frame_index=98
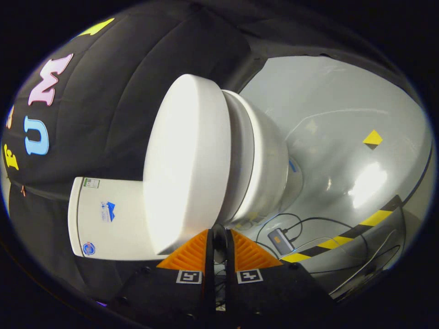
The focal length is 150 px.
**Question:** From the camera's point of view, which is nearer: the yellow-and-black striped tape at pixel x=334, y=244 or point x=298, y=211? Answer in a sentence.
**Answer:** Comparing the yellow-and-black striped tape at pixel x=334, y=244 with point x=298, y=211, the nearer to the camera is the yellow-and-black striped tape at pixel x=334, y=244.

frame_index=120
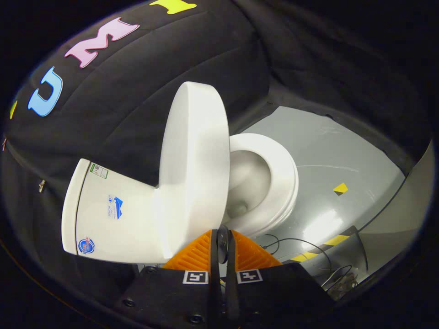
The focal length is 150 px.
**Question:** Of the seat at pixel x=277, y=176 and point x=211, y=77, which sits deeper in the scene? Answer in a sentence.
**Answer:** Of the seat at pixel x=277, y=176 and point x=211, y=77, the one with the larger depth is point x=211, y=77.

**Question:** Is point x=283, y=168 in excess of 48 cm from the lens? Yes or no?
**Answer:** no

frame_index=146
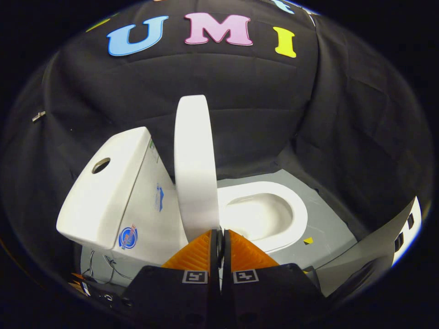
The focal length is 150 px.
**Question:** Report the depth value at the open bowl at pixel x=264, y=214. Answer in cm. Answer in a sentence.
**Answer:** Relative to the camera, the open bowl at pixel x=264, y=214 sits at a depth of 59.7 cm.

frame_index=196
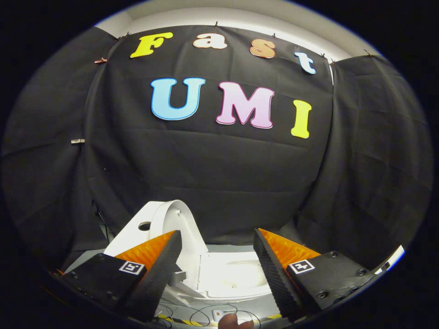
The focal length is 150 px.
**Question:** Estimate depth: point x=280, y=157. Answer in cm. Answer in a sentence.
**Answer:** Judging by eye, point x=280, y=157 is 92.7 cm from the camera.

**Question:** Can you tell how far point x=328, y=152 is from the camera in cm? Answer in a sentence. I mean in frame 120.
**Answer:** Along the camera's viewing axis, point x=328, y=152 is 62.2 cm out.

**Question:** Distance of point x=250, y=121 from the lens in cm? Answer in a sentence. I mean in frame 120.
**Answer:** The scene depth at point x=250, y=121 is 96.8 cm.

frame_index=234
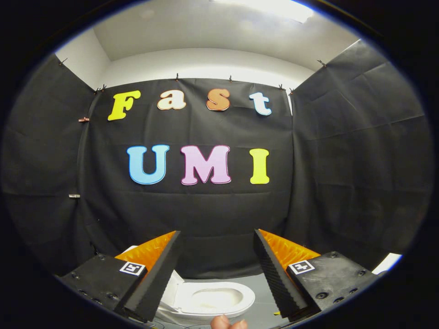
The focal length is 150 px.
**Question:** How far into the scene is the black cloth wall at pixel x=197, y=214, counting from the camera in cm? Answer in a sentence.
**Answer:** The depth of the black cloth wall at pixel x=197, y=214 is 97.9 cm.

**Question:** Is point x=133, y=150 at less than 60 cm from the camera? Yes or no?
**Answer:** no

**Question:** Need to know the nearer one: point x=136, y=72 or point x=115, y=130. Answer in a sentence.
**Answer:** Comparing point x=136, y=72 and point x=115, y=130, the smaller distance from the camera belongs to point x=115, y=130.

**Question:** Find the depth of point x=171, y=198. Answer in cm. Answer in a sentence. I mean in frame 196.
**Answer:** Point x=171, y=198 lies at roughly 90.6 cm from the camera.

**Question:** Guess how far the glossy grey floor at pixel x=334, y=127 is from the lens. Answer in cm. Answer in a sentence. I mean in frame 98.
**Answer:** In camera coordinates, the glossy grey floor at pixel x=334, y=127 has a depth of 38.3 cm.

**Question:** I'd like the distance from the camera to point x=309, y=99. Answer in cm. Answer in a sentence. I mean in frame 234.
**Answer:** Judging by eye, point x=309, y=99 is 108.5 cm from the camera.

